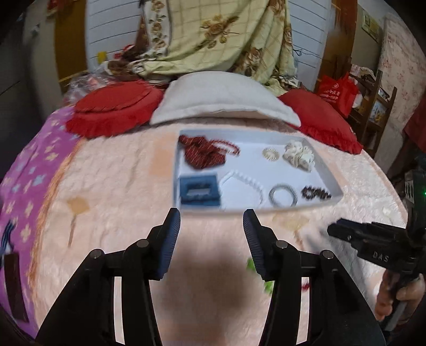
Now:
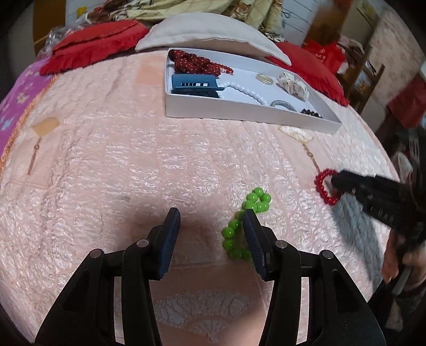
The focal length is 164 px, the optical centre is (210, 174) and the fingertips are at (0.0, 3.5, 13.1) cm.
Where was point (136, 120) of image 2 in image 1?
[151, 220]
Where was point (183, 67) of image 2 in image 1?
[191, 158]
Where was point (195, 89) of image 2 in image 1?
[198, 198]
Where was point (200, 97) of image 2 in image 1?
[202, 206]
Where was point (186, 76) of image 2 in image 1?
[192, 178]
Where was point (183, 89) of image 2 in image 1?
[188, 197]
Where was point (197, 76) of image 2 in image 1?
[202, 175]
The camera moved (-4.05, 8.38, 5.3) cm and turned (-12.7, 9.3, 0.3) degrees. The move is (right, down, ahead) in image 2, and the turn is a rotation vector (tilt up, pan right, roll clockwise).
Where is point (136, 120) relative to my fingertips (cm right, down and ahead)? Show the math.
In image 1: (151, 220)
Lens distortion: too large to triangulate
Estimated depth ≈ 16.9 cm
Right of the camera ≈ -8.6 cm
Down from the camera ≈ -6.3 cm
From the fingertips = (right, down, depth) - fingertips = (-8.6, -6.3, 16.9) - (0.0, 3.5, 13.1) = (-8.6, -9.8, 3.8) cm
Between the fingers? no
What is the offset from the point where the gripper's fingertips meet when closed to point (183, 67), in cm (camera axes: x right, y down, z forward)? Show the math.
In image 1: (191, 158)
Lens distortion: too large to triangulate
Estimated depth ≈ 22.2 cm
Right of the camera ≈ -4.5 cm
Down from the camera ≈ -17.3 cm
From the fingertips = (right, down, depth) - fingertips = (-4.5, -17.3, 22.2) - (0.0, 3.5, 13.1) = (-4.5, -20.8, 9.1) cm
Between the fingers? no
